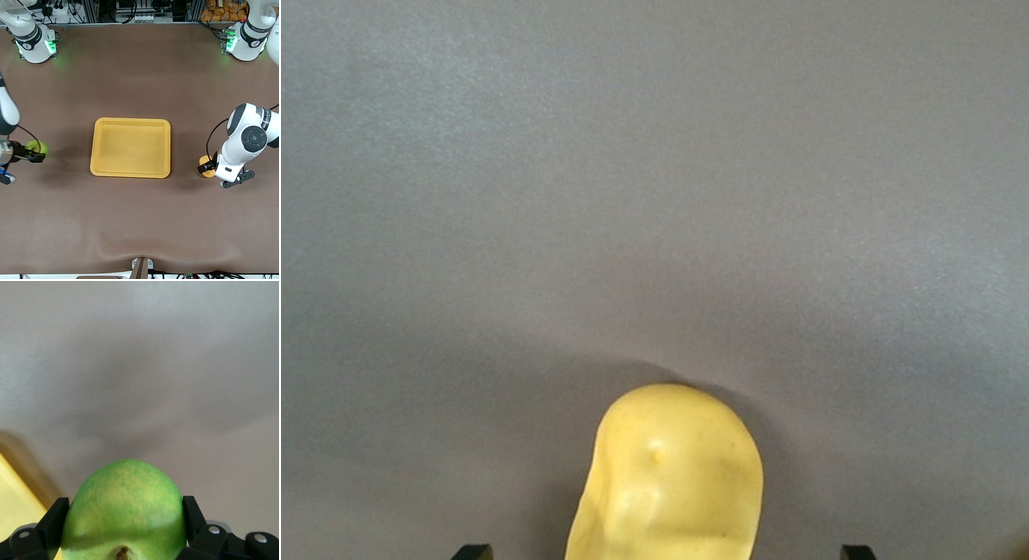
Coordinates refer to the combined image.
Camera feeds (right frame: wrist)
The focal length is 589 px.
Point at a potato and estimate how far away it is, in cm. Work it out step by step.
Position in the image: (667, 540)
Endpoints: (579, 504), (751, 552)
Apparent size = √((751 − 579)² + (552 − 504)²) = 179 px
Actual size ≈ 6.0 cm
Distance from the camera = focal length × actual size / apparent size = 589 × 6.0 / 179 = 19.7 cm
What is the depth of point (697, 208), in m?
0.196
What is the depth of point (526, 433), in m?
0.214
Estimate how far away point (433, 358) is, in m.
0.206
